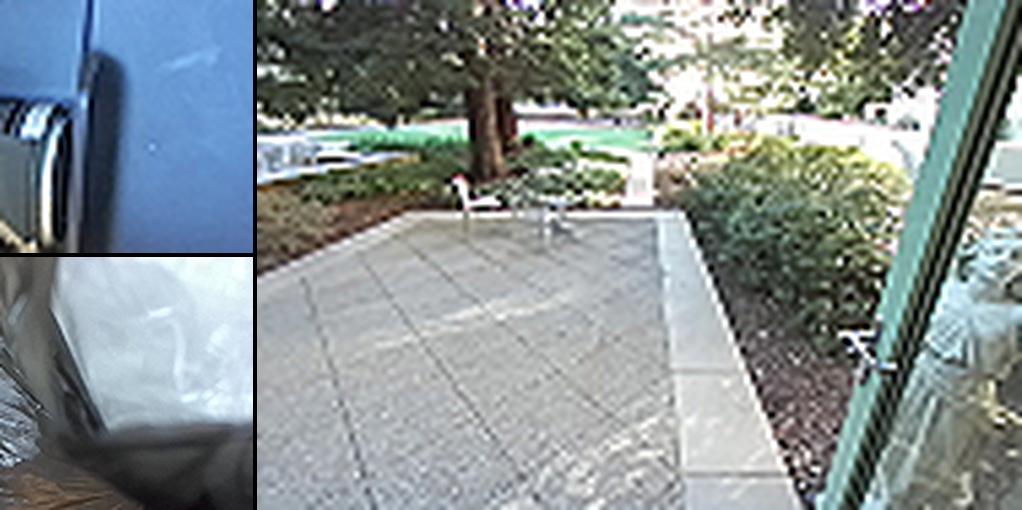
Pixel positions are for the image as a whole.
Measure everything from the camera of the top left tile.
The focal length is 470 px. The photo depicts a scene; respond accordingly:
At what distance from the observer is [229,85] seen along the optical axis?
0.398m

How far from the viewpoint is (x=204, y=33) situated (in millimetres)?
406

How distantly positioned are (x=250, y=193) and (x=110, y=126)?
0.118m

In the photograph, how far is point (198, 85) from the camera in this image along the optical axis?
1.309 ft

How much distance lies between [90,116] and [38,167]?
0.263 ft

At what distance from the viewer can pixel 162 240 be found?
393 mm

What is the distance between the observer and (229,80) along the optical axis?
1.308 feet

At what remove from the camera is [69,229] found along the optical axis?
1.191 ft

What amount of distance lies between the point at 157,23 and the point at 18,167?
0.603ft

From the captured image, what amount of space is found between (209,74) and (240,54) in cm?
2.7

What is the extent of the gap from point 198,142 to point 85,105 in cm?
9.5

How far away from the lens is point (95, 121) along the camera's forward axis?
15.14 inches

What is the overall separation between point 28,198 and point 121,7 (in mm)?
191

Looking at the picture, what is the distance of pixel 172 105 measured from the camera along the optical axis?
0.397m

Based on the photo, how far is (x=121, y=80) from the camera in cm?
39.8

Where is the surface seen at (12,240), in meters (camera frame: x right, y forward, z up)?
(-0.073, 0.294, -0.074)

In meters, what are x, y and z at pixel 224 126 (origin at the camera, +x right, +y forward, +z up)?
(0.073, 0.395, -0.001)

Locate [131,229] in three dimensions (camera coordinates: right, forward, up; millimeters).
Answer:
(4, 392, -85)
